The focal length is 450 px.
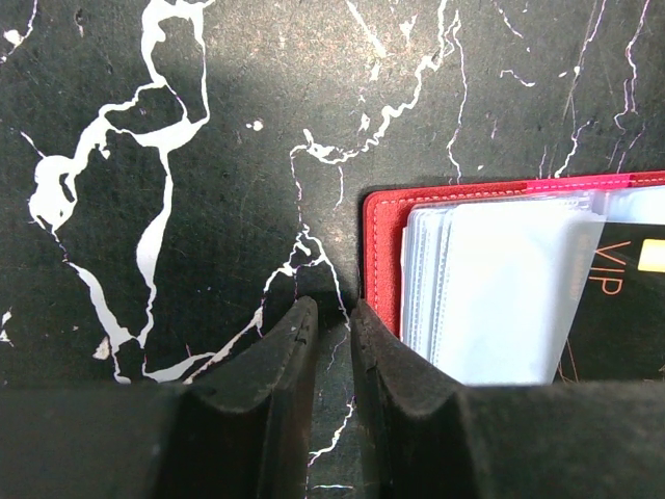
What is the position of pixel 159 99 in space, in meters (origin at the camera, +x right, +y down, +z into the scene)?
(-0.046, -0.040, 0.121)

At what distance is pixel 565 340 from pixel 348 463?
9.5cm

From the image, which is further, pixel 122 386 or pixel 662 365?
pixel 662 365

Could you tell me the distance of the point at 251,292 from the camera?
0.144 meters

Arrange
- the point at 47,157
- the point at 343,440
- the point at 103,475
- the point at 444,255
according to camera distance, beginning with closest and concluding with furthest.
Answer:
the point at 103,475 < the point at 47,157 < the point at 444,255 < the point at 343,440

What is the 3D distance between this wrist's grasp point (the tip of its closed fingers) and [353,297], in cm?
0.9

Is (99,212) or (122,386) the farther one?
(99,212)

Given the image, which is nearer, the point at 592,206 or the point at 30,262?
the point at 30,262

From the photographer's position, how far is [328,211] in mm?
141

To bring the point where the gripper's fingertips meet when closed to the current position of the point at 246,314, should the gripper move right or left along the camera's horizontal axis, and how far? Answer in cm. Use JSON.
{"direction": "left", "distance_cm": 2.7}

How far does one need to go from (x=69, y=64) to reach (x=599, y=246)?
0.544 ft

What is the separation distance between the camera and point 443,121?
0.141 metres

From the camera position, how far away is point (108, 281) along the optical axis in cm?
13.2

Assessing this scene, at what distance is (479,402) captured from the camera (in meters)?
0.033

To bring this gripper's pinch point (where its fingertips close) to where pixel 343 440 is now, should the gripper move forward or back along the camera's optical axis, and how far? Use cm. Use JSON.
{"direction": "forward", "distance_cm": 2.2}

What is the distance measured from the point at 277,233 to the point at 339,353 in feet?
0.163

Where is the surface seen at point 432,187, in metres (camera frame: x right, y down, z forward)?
(0.033, -0.020, 0.146)

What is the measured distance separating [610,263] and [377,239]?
0.079 m

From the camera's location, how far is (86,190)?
0.123 meters

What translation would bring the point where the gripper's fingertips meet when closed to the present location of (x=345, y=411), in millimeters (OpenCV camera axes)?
(5, 41, 18)

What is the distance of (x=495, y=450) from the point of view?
0.030 metres

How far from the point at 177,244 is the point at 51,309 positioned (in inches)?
1.60

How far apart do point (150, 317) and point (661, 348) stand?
16.9 centimetres

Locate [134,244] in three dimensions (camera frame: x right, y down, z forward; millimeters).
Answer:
(-57, -1, 131)

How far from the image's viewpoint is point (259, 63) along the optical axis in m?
0.123

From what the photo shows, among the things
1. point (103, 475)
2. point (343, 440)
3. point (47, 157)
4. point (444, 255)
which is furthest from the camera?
point (343, 440)

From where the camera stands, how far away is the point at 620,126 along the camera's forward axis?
0.156m
